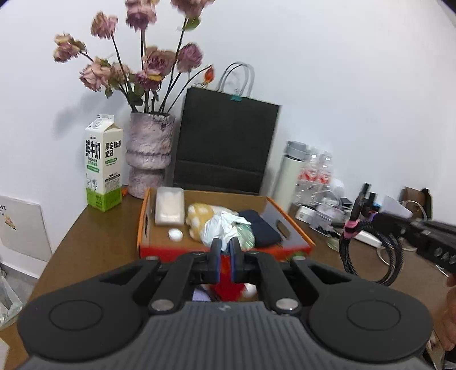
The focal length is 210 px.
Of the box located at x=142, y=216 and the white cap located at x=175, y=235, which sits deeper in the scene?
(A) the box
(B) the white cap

B

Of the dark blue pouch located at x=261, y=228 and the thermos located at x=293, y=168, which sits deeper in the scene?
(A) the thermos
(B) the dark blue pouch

A

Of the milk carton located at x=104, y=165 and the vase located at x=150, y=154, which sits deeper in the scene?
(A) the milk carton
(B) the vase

B

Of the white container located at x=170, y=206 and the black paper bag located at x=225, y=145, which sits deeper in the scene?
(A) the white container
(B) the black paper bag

B

